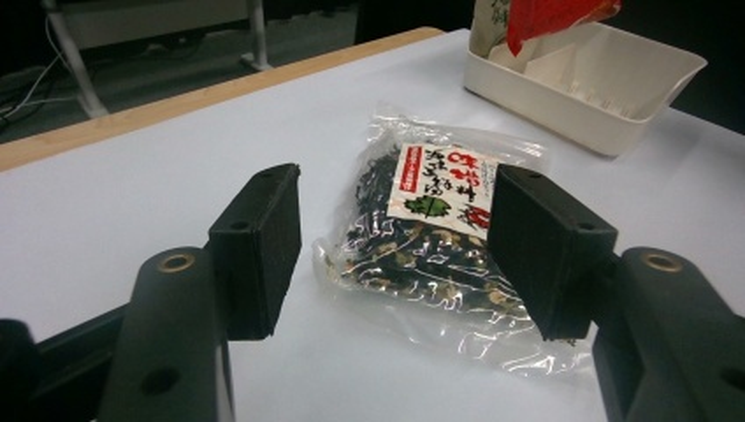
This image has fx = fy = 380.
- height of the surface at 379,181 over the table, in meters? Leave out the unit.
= 0.025
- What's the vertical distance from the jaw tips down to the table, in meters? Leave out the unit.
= 0.152
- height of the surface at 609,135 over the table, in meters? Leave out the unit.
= 0.030
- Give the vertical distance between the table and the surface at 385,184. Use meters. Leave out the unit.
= 0.026
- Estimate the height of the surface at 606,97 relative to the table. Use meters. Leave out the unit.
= 0.019
